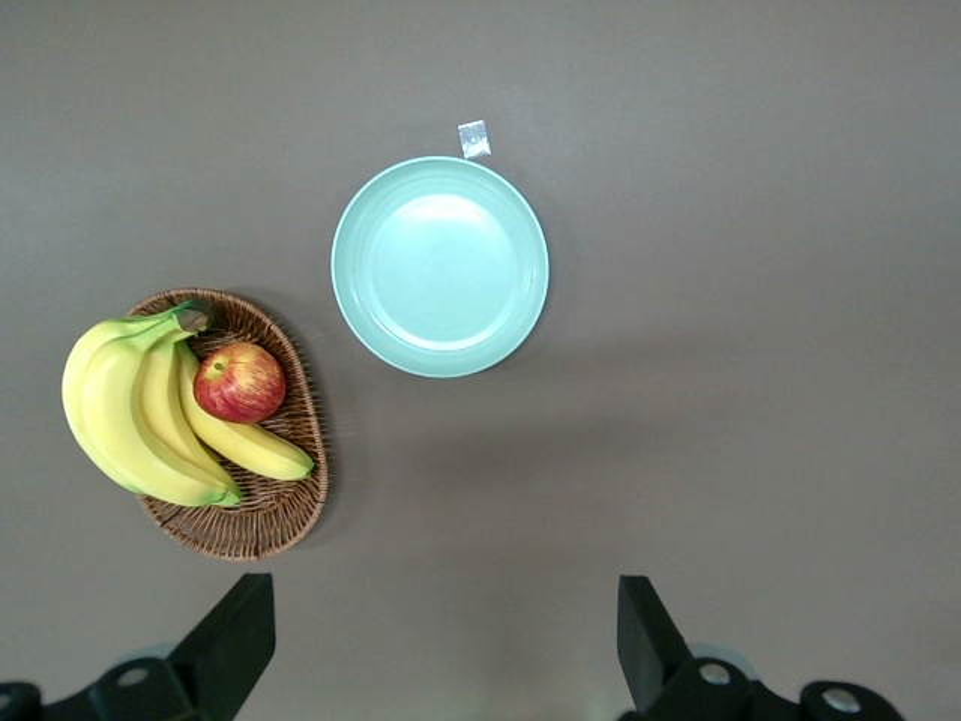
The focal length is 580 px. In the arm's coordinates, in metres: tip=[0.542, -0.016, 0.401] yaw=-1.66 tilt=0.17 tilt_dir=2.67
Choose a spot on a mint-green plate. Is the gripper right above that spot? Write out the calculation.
Mint-green plate: at (439, 259)
Where the gripper would land: (500, 328)
Gap right in the image ≈ -0.057 m
Gap up in the image ≈ 0.064 m
Image right, in the arm's axes = (cos(yaw), sin(yaw)) = (cos(-1.66), sin(-1.66)) = (-0.089, -0.996)
Image up, in the arm's axes = (-sin(yaw), cos(yaw)) = (0.996, -0.089)
Move = gap right × image right + gap up × image up = -0.057 × (-0.089, -0.996) + 0.064 × (0.996, -0.089) = (0.069, 0.051) m
New position = tip + move = (0.542, -0.016) + (0.069, 0.051) = (0.611, 0.035) m
Distance to move = √(0.069² + 0.051²) = 0.086 m
Lined up (within 0.02 m)? 0.086 ≥ 0.02, so no
